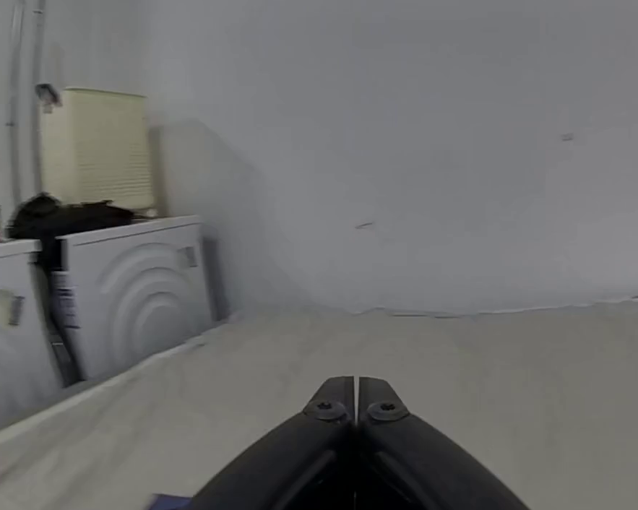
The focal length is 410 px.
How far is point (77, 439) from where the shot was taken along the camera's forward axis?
60.0 cm

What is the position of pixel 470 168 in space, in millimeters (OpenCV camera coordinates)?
(431, -242, 1104)

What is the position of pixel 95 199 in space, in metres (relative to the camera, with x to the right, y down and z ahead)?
(-0.789, -0.173, 1.310)

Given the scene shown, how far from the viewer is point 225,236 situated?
5.156ft

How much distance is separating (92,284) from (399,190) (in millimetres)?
934

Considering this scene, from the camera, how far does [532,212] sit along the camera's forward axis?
1.046 meters

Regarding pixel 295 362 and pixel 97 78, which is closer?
pixel 295 362

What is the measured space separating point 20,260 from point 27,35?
55.05 inches

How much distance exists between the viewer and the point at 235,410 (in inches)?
27.75

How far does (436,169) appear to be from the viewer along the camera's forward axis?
45.25 inches

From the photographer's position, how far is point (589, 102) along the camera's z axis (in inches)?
35.79

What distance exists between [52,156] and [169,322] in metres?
0.739

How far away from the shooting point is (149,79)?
161.9cm

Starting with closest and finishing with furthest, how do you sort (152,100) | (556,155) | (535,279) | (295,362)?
(295,362)
(556,155)
(535,279)
(152,100)

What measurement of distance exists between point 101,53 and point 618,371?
2333 mm

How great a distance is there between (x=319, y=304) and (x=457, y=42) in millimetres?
964

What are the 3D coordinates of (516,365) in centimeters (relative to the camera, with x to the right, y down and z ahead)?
(36.3, 21.9, 70.3)

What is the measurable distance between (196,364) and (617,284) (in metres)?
1.133

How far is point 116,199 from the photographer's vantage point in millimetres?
1396

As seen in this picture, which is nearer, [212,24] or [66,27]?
[212,24]

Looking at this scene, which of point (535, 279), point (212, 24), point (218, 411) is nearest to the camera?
point (218, 411)

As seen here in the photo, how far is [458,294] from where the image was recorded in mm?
1189

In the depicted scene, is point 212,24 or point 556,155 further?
point 212,24
